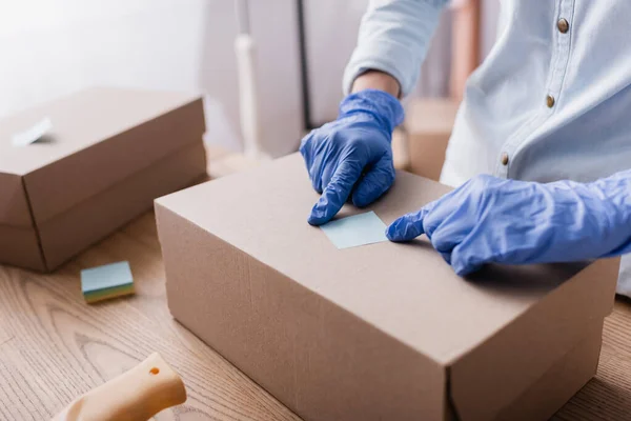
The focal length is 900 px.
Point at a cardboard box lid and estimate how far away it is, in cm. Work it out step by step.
Pixel: (366, 268)
Edge pixels: (158, 199), (517, 316)
Apparent size = sqrt((517 - 158)**2 + (316 - 199)**2) = 378 px
Actual size ~ 33.6 cm
Depth = focal length * actual size / apparent size = 900 * 33.6 / 378 = 80.0 cm
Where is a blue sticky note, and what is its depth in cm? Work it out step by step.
Pixel: (355, 231)
Edge pixels: (324, 233), (385, 227)
Apparent size = sqrt((385 - 324)**2 + (233 - 227)**2) = 61 px
Actual size ~ 5.9 cm
Depth = focal length * actual size / apparent size = 900 * 5.9 / 61 = 87.0 cm
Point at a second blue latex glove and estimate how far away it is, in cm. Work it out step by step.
Pixel: (352, 153)
Edge pixels: (317, 224), (383, 92)
Apparent size = sqrt((383 - 317)**2 + (224 - 92)**2) = 148 px
Actual size ~ 15.8 cm
Depth = focal length * actual size / apparent size = 900 * 15.8 / 148 = 96.1 cm
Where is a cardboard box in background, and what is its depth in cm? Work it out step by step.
Pixel: (429, 134)
Edge pixels: (423, 176), (433, 98)
Apparent size = sqrt((433 - 423)**2 + (176 - 98)**2) = 79 px
Actual size ~ 13.0 cm
Depth = focal length * actual size / apparent size = 900 * 13.0 / 79 = 148.1 cm
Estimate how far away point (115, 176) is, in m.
1.14
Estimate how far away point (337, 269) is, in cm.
80.1
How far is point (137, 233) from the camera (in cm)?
115.9
